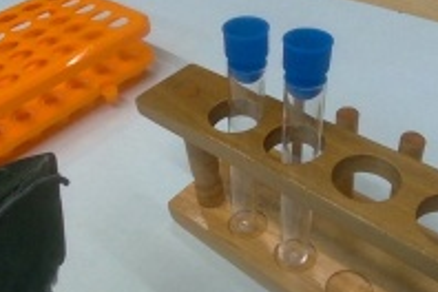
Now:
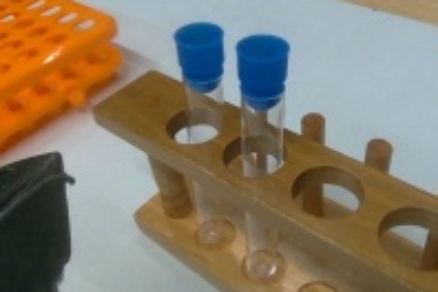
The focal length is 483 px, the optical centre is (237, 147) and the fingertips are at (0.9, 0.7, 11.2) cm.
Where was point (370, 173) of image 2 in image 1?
[407, 162]
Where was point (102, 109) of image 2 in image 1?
[145, 99]
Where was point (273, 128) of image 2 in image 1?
[312, 119]
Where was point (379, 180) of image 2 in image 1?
[415, 168]
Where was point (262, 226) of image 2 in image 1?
[295, 216]
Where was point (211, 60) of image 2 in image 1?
[256, 52]
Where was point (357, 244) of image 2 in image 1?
[396, 226]
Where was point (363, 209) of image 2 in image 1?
[400, 194]
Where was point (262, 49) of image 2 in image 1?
[307, 41]
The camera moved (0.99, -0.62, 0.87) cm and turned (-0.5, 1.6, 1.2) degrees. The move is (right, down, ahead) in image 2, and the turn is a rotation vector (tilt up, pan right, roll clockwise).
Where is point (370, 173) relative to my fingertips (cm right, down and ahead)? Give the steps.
Same point in image 1: (407, 162)
Lens distortion: small
Without the rotation = (407, 162) rotated by (0.5, -1.6, -1.2) degrees = (392, 154)
Disparity in x = 392 - 370 = 22 px
Pixels from centre = 392 - 237 = 155 px
Depth = (focal length · move right - pixels from centre · move ahead) / disparity = (483 · 0.99 - 155 · 0.87) / 22 = (478.17 - 134.85) / 22 = 343.32 / 22 = 15.6 cm
Right of the camera = (x - centre x) · depth / focal length = (370 - 237) · 15.6 / 483 = 4.3 cm
Down from the camera = (y - centre y) · depth / focal length = (173 - 147) · 15.6 / 483 = 0.8 cm
Offset = (right, down, depth) - fingertips = (4.3, 0.8, 15.6) - (0.9, 0.7, 11.2) = (3.4, 0.1, 4.4) cm
Would the fingertips close on that exact spot? no
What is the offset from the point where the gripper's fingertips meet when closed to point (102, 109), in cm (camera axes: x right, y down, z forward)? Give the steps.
Same point in image 1: (145, 99)
Lens distortion: small
Without the rotation = (145, 99) rotated by (0.5, -1.6, -1.2) degrees = (130, 97)
Disparity in x = 130 - 102 = 28 px
Pixels from centre = 130 - 237 = -107 px
Depth = (focal length · move right - pixels from centre · move ahead) / disparity = (483 · 0.99 - (-107) · 0.87) / 28 = (478.17 - (-93.09)) / 28 = 571.26 / 28 = 20.4 cm
Right of the camera = (x - centre x) · depth / focal length = (102 - 237) · 20.4 / 483 = -5.7 cm
Down from the camera = (y - centre y) · depth / focal length = (109 - 147) · 20.4 / 483 = -1.6 cm
Offset = (right, down, depth) - fingertips = (-5.7, -1.6, 20.4) - (0.9, 0.7, 11.2) = (-6.6, -2.3, 9.2) cm
Would the fingertips close on that exact spot? no
